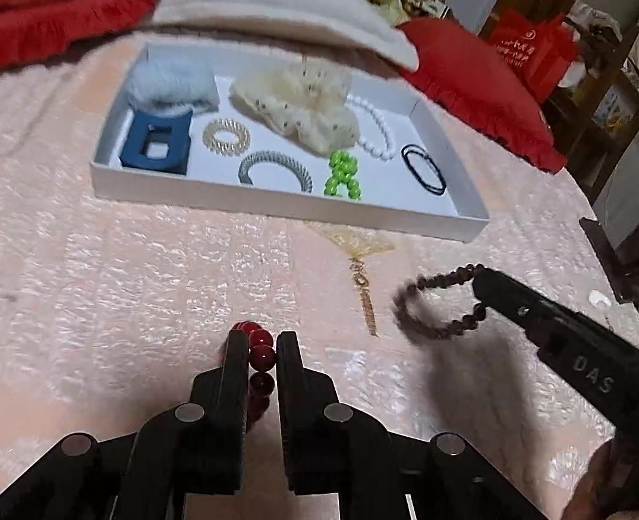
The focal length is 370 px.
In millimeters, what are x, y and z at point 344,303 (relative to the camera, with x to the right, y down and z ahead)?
(17, 29, 251)

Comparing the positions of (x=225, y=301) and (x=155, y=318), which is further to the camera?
(x=225, y=301)

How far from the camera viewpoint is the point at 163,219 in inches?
9.23

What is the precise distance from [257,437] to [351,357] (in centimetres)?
7.9

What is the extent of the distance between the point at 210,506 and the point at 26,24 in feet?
1.545

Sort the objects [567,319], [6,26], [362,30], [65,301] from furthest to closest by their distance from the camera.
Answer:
[362,30]
[6,26]
[65,301]
[567,319]

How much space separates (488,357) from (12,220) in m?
0.375

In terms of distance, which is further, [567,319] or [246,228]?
[246,228]

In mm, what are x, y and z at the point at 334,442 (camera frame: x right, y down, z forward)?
(5, 41, 75)

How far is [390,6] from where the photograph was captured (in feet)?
3.011

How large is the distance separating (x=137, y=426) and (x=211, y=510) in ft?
0.193

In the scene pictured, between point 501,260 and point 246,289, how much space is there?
0.874 ft

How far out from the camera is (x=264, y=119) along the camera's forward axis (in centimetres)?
33.2

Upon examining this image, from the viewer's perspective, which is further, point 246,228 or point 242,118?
point 242,118

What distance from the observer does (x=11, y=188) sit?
0.197 meters

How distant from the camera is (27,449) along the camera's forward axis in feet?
0.406

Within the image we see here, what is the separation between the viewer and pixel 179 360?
0.615ft

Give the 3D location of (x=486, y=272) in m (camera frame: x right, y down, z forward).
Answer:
(0.096, 0.007, 0.195)

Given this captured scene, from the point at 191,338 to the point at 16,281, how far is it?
4.69 inches

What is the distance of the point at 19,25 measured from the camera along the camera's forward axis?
233 mm

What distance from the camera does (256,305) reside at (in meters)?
0.225

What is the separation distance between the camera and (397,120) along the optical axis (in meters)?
0.436

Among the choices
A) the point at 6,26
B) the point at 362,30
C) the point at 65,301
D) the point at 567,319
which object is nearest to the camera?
the point at 567,319
